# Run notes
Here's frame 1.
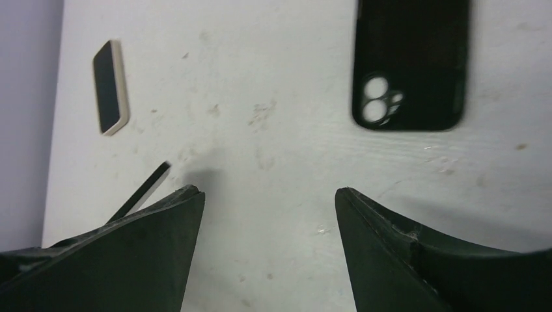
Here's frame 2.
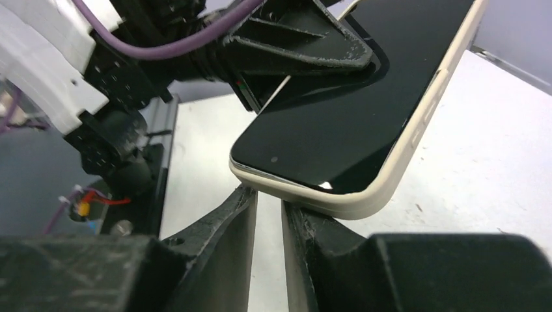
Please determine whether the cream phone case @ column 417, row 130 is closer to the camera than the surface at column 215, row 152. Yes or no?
yes
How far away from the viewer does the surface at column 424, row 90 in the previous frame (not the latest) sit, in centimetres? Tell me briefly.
The depth is 19.5 cm.
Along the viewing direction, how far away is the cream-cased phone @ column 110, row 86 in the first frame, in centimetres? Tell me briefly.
45.0 cm from the camera.
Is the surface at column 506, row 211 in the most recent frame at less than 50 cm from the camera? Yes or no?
yes
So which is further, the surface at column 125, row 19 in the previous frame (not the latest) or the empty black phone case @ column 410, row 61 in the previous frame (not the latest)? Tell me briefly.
That would be the surface at column 125, row 19 in the previous frame (not the latest).
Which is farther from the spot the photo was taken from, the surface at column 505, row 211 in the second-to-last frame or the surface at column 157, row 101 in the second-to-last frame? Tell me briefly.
The surface at column 157, row 101 in the second-to-last frame is further away.
